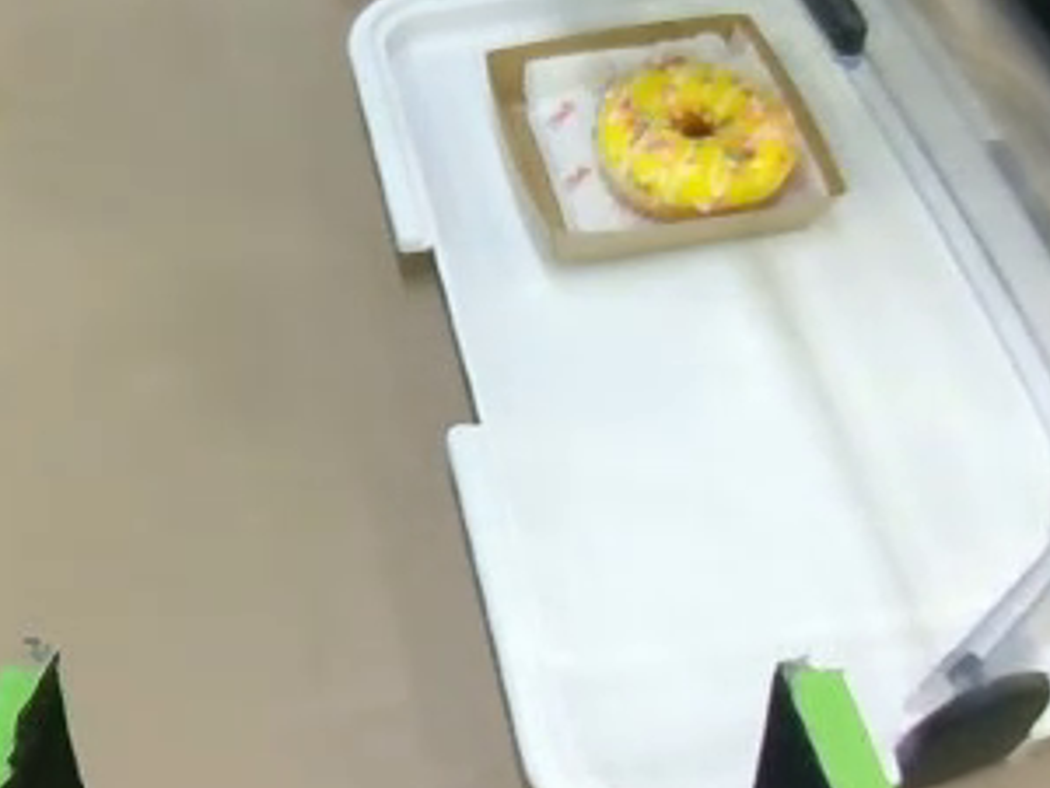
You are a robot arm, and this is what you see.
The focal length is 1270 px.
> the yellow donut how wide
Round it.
4 inches or so.
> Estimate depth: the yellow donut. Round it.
That's 23 inches.
